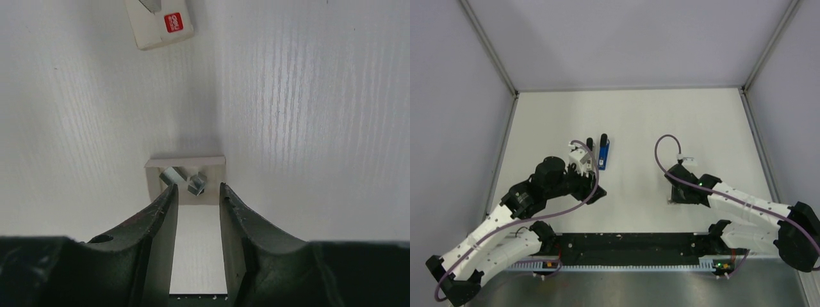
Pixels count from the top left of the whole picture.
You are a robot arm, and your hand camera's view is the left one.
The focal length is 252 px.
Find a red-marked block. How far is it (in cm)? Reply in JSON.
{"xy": [160, 24], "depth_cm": 12.8}
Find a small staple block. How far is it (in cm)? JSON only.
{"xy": [173, 176], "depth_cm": 17.1}
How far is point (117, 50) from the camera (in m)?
0.149
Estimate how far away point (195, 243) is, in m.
0.199
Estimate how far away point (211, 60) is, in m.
0.148
